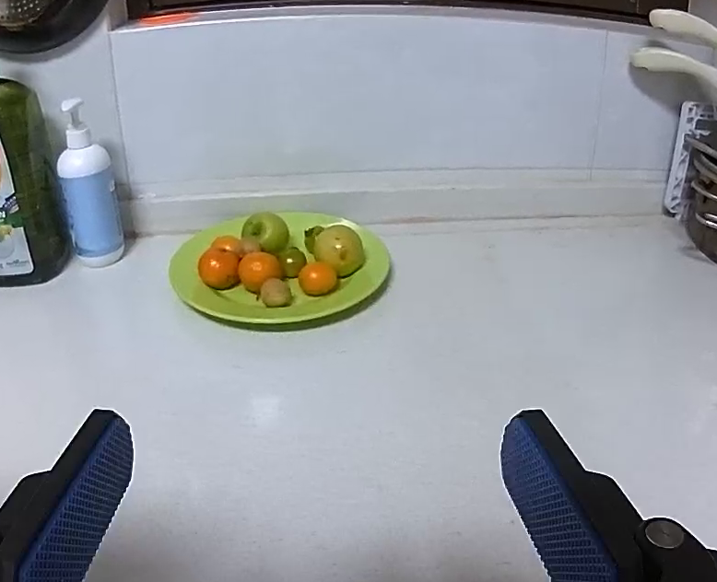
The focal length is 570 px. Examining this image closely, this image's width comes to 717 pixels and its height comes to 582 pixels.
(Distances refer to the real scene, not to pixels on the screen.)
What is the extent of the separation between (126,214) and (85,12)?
24.8 centimetres

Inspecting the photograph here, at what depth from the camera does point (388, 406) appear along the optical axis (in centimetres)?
41.6

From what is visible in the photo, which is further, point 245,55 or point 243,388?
point 245,55

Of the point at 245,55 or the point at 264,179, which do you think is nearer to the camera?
the point at 245,55

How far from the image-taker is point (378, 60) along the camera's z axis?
1.955 ft

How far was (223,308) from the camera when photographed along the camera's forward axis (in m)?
0.492

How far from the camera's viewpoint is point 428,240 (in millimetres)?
649

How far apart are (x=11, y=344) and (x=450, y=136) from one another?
0.531 meters

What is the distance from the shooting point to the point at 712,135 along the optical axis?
2.029ft

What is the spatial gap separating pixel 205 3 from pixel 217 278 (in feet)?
1.116

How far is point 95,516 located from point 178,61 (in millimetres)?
578

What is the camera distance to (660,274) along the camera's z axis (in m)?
0.587

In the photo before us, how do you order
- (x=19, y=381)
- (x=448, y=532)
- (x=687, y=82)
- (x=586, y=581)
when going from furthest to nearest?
(x=687, y=82) > (x=19, y=381) > (x=448, y=532) > (x=586, y=581)

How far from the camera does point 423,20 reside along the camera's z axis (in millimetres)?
576

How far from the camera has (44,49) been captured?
0.524 metres

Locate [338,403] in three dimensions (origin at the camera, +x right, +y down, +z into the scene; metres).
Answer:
(-0.014, 0.084, 0.419)

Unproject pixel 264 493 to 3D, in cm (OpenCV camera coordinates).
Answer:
(-5.8, 13.0, 34.4)

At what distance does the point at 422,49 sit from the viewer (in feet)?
1.950

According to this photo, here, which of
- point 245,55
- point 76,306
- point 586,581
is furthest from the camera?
point 245,55

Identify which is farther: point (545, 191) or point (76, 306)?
point (545, 191)

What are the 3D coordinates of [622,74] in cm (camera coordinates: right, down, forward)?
(34.1, -26.9, 63.1)

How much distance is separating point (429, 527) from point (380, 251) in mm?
317

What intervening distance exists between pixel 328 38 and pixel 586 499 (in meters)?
0.583
